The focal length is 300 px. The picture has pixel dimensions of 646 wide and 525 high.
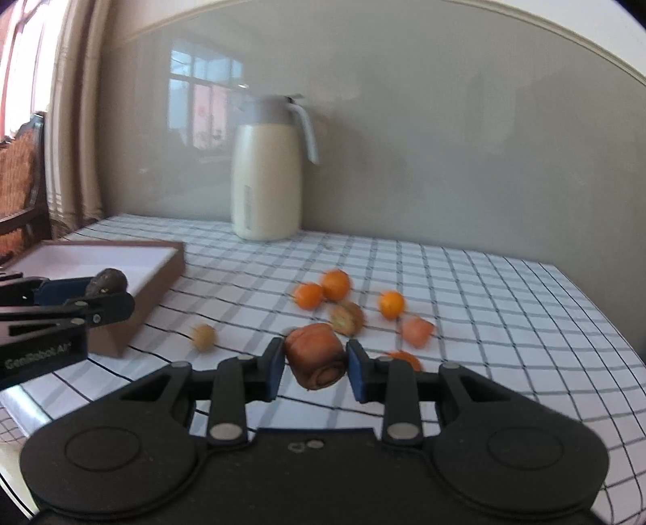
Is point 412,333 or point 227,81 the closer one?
point 412,333

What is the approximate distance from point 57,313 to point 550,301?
58.0 cm

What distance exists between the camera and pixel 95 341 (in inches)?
9.34

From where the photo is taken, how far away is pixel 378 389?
96 millimetres

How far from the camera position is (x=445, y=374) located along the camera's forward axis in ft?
0.27

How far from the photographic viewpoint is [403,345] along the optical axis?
296 millimetres

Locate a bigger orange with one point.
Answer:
(412, 362)

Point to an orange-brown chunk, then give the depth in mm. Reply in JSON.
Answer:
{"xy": [316, 355], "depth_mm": 129}

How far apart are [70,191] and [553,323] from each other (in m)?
1.16

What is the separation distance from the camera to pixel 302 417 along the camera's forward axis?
21.2 cm

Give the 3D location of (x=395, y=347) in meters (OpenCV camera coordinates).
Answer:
(0.081, 0.073, 0.294)

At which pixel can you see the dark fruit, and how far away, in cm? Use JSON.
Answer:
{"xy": [107, 281], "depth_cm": 16.9}

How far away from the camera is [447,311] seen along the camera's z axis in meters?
0.36

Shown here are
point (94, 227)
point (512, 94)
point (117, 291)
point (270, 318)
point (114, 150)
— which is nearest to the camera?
point (117, 291)

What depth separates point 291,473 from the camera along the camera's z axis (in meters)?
0.05

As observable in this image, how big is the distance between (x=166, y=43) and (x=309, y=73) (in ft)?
1.40

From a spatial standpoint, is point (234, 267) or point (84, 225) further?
point (84, 225)

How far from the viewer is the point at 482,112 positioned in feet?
1.53

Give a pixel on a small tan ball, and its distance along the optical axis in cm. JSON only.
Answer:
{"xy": [204, 335], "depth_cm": 26.8}

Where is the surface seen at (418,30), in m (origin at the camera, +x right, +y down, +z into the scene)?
(0.207, -0.491, 0.427)

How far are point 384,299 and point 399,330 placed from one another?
0.127ft

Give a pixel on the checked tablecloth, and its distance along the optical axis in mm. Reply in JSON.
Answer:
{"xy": [504, 307], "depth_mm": 369}
